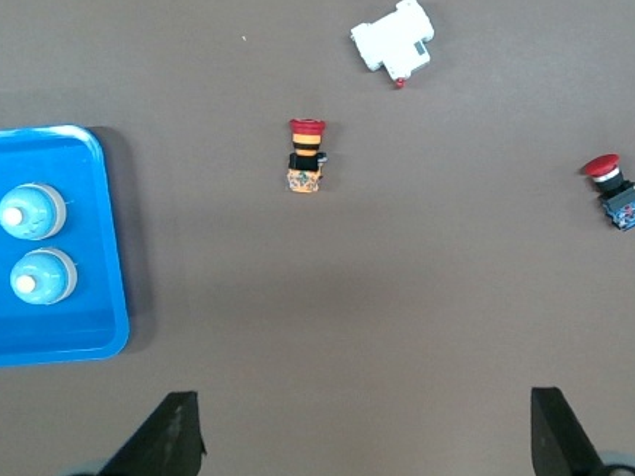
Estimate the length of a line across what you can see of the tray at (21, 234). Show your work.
Real size ≈ 26.2 cm
Opposite edges: (13, 129), (32, 363)
Apparent size = √((32 - 13)² + (363 - 129)²) = 235 px
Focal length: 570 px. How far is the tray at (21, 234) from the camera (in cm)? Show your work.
Distance from the camera = focal length × real size / apparent size = 570 × 26.2 / 235 = 63.5 cm
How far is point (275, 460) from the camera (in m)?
0.668
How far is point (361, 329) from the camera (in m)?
0.645
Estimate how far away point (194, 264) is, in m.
0.642
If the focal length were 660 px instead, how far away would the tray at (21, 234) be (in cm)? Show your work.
Distance from the camera = focal length × real size / apparent size = 660 × 26.2 / 235 = 73.6 cm
